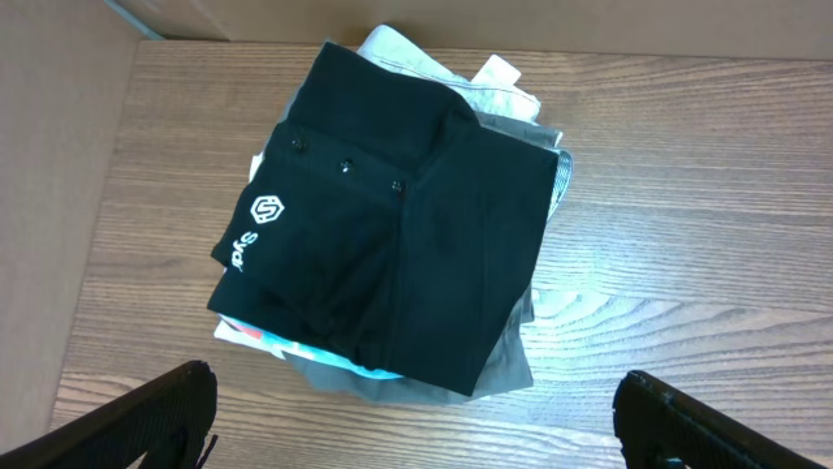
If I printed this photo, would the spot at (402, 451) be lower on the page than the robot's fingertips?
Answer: Yes.
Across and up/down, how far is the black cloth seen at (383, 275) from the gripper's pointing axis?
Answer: It's 23 mm left and 79 mm down.
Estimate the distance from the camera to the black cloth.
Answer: Roughly 287 mm from the viewpoint.
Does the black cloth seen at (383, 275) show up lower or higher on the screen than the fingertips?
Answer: The black cloth seen at (383, 275) is higher in the picture.
